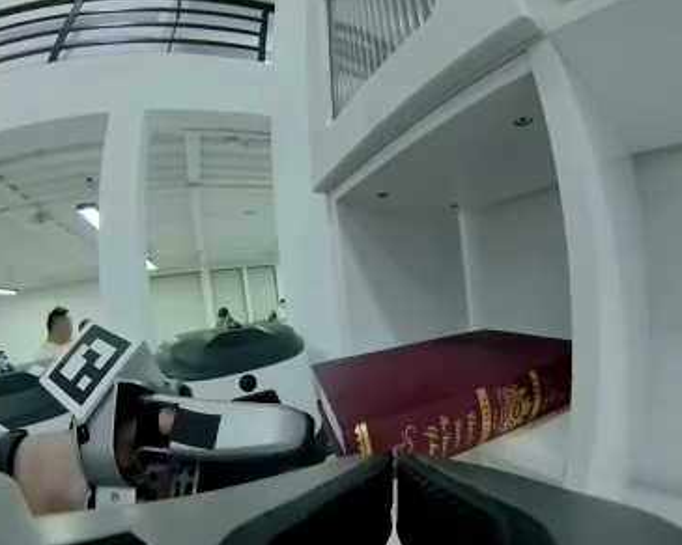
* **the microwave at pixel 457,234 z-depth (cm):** Not in the image.
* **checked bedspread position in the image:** No checked bedspread in this image.
* **the book at pixel 436,370 range from camera (cm):** 20
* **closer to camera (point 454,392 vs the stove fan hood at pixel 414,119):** Not in the image.
* **estimated depth of point 503,383 (cm):** 15
* **farther object (point 583,161 | point 445,92):** point 445,92
